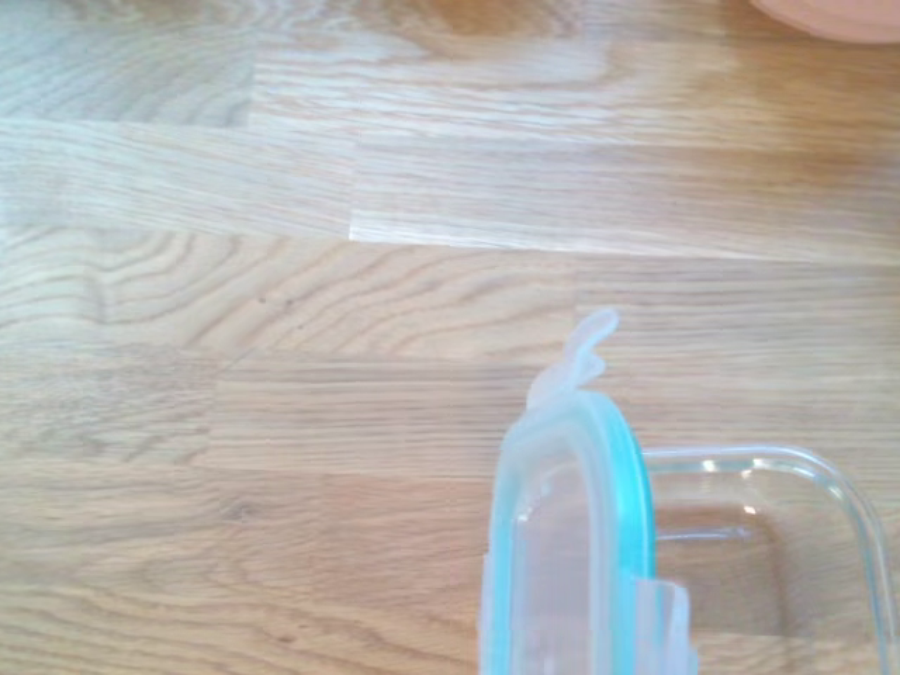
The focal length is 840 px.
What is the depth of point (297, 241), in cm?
36.9
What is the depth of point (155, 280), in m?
0.37
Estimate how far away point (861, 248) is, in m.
0.36
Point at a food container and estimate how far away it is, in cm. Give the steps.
Pixel: (789, 587)
Endpoints: (495, 492), (858, 492)
Size in the image = 858 - 495 = 363 px
Physical size ≈ 14.4 cm
Distance = focal length * physical size / size in the image = 840 * 14.4 / 363 = 33.3 cm
